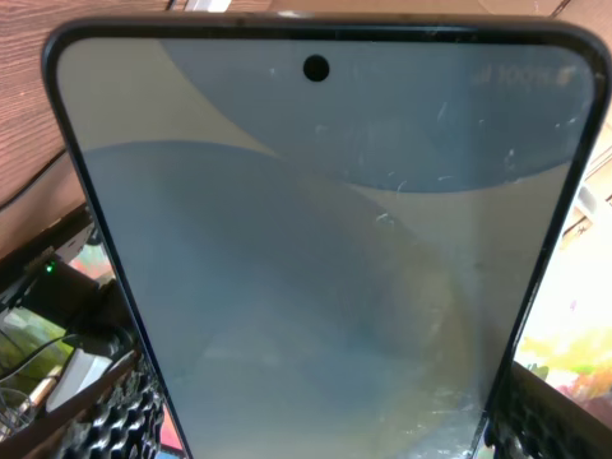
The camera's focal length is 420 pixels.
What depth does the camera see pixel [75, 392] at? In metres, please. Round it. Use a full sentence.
Pixel [75, 392] is at a depth of 0.53 m.
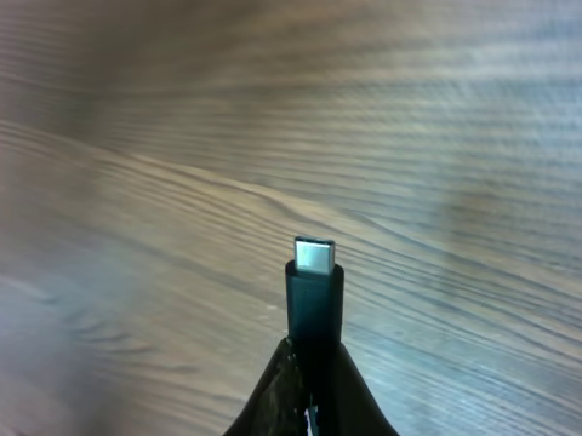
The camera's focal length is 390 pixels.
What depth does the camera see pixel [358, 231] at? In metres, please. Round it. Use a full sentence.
Pixel [358, 231] is at a depth of 0.25 m.
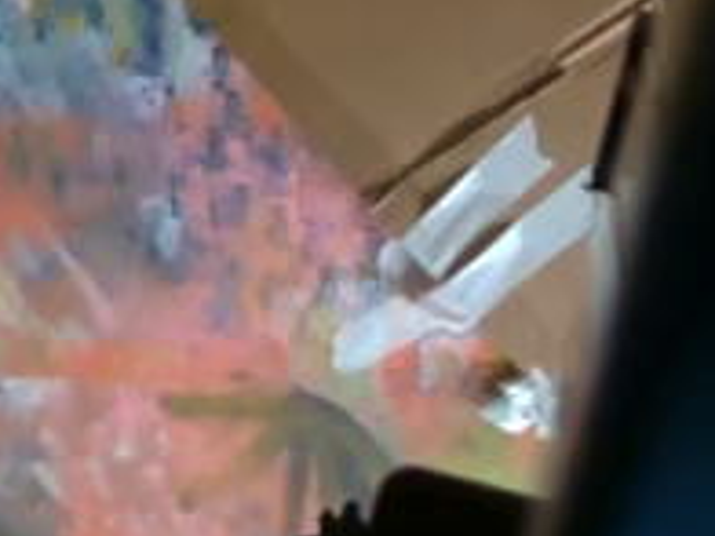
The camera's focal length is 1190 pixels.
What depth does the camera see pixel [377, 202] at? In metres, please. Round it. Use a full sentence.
Pixel [377, 202] is at a depth of 1.07 m.
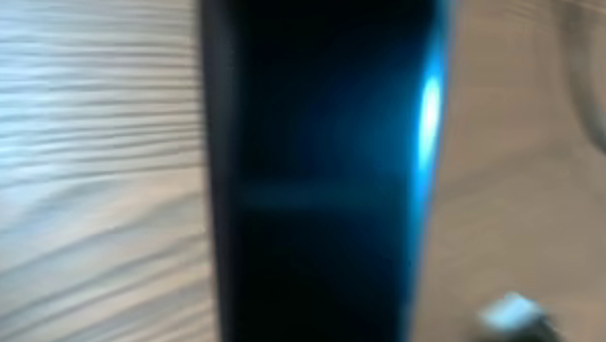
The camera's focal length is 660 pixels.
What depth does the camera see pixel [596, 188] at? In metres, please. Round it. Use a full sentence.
Pixel [596, 188] is at a depth of 0.51 m.
